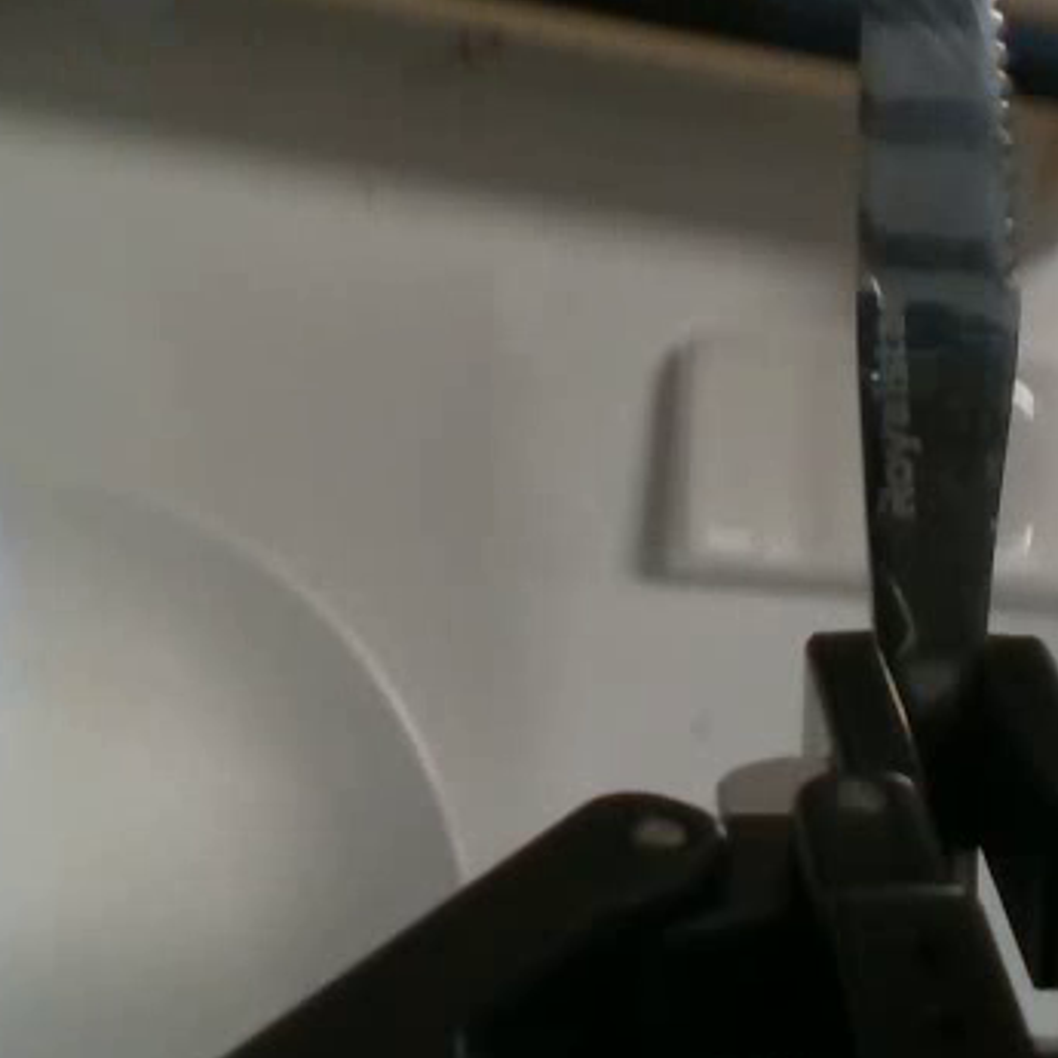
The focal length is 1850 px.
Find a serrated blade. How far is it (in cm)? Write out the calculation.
Pixel: (936, 210)
Edge pixels: (863, 207), (1010, 207)
Size in the image = 1010 − 863 = 147 px
True size ≈ 1.3 cm
Distance from the camera = focal length × true size / size in the image = 1850 × 1.3 / 147 = 16.4 cm
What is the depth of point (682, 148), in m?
0.364
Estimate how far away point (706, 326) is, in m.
0.359
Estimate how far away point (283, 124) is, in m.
0.357
